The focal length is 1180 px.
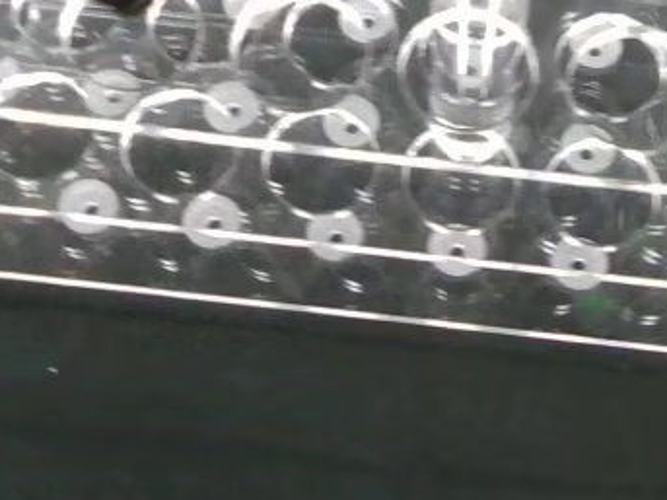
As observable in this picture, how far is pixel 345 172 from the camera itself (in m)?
0.238

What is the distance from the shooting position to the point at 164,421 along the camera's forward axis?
0.226 m

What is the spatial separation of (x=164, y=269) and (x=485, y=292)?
63mm

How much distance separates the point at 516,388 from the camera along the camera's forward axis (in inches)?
8.82

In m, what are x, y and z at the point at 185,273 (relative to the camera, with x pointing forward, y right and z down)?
(0.236, -0.029, 0.005)

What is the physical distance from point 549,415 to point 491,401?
11 mm

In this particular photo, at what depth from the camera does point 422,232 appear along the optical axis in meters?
0.234

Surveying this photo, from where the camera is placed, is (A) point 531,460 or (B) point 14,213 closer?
(A) point 531,460

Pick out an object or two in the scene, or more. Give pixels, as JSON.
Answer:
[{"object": "thin clear glass test tube", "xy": [483, 39]}]

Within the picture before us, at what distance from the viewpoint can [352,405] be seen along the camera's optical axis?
0.737 feet

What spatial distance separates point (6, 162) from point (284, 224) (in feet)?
0.183

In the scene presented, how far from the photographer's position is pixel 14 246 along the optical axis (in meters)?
0.239

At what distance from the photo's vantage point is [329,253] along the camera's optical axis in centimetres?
23.4

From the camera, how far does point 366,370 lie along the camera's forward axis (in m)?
0.227

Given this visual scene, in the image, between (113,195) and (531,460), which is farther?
(113,195)

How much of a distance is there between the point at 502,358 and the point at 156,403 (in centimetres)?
6.6

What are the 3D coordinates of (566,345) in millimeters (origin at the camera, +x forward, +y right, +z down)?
(227, 45, 18)
